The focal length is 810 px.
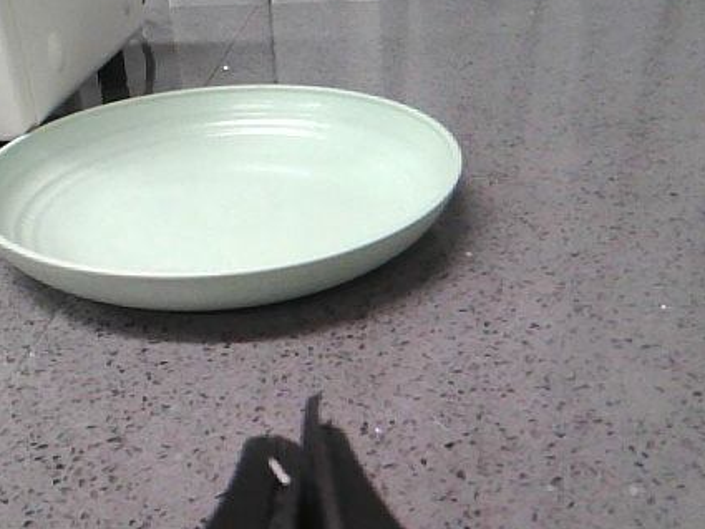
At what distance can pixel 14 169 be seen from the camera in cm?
34.2

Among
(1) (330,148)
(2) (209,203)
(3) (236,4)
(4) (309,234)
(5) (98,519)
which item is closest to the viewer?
(5) (98,519)

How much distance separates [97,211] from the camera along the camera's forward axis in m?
0.342

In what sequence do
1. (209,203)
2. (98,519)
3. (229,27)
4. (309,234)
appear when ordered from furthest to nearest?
1. (229,27)
2. (209,203)
3. (309,234)
4. (98,519)

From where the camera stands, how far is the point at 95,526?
19.7 cm

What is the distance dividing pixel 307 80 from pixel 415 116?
16.8 cm

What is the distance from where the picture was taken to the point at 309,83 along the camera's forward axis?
0.514 metres

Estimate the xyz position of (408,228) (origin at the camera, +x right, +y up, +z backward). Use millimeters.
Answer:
(19, 12, -276)

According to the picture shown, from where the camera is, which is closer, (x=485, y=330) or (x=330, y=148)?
(x=485, y=330)

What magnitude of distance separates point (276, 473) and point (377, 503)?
14 millimetres

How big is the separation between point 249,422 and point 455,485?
60 millimetres

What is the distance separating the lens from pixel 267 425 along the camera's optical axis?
0.230m

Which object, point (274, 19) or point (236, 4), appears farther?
point (236, 4)

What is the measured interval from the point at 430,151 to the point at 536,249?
0.066m

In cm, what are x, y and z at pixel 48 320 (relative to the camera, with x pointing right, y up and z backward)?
(-10.6, -2.0, -27.8)

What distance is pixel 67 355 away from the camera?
0.260 m

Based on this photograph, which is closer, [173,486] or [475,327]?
[173,486]

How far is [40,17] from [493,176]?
0.219 m

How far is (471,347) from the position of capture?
0.860 ft

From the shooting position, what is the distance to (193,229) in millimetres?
328

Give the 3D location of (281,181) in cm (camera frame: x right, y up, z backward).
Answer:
(-3.2, 3.8, -36.9)

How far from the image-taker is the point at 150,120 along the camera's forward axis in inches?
15.78

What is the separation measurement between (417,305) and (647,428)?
3.33 inches
